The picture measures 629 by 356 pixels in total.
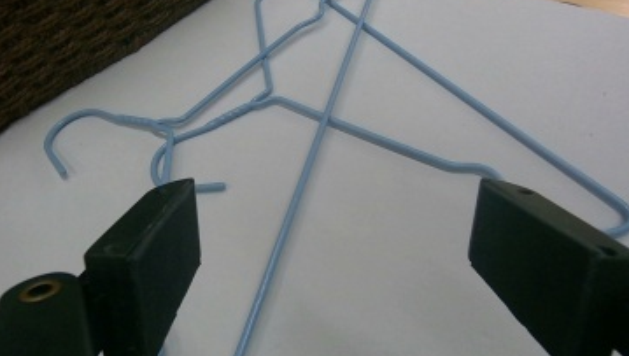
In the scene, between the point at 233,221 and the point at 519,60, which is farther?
the point at 519,60

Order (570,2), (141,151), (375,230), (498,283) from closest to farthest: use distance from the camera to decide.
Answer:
(498,283)
(375,230)
(141,151)
(570,2)

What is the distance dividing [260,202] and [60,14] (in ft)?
0.686

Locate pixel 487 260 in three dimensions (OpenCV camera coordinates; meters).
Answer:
(0.043, 0.021, 0.096)

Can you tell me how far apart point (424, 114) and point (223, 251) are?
0.503 feet

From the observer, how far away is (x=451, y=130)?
0.243 m

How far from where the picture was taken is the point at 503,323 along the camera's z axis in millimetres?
173

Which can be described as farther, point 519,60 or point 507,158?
point 519,60

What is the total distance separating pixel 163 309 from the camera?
74mm

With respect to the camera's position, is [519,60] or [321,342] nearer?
[321,342]

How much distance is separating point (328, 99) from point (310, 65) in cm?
4.1

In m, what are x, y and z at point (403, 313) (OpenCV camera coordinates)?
(0.042, 0.064, 0.180)

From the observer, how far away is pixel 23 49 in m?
0.263

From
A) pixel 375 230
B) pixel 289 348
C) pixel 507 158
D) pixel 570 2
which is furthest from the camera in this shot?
pixel 570 2

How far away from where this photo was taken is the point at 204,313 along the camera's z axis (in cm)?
18.7

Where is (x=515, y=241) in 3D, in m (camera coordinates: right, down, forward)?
(0.045, 0.014, 0.086)

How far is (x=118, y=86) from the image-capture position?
0.981ft

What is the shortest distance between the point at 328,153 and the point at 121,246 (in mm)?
182

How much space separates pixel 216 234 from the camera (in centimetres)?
21.3

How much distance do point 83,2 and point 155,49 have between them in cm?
6.1

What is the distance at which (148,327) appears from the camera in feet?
0.220

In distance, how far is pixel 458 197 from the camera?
21.4 cm

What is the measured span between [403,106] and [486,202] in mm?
172
